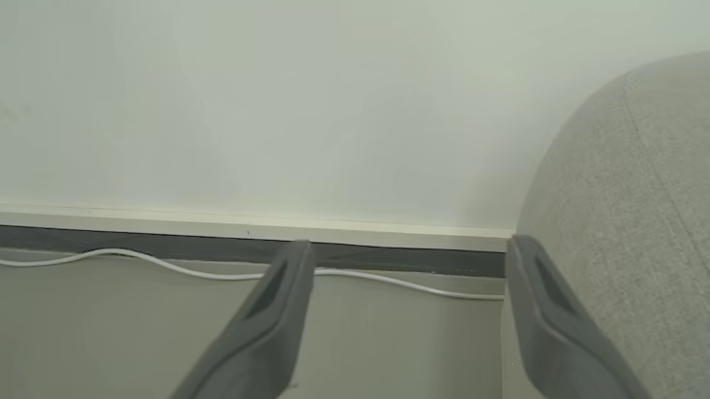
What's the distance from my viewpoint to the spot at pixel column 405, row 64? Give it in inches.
17.3 inches.
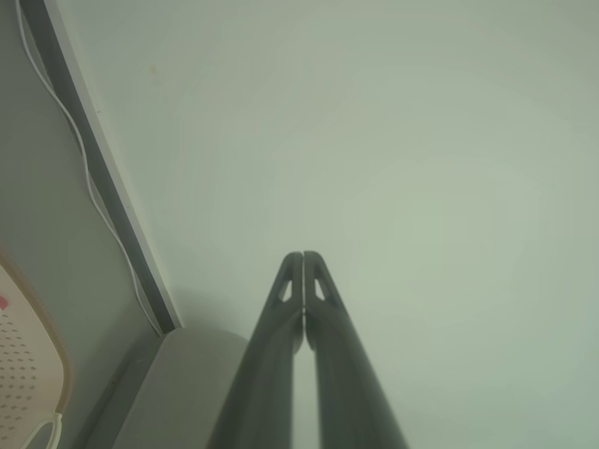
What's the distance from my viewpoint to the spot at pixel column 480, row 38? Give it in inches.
20.1 inches.
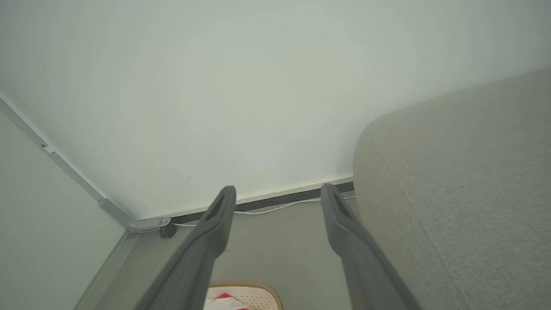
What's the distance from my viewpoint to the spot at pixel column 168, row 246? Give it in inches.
33.8 inches.
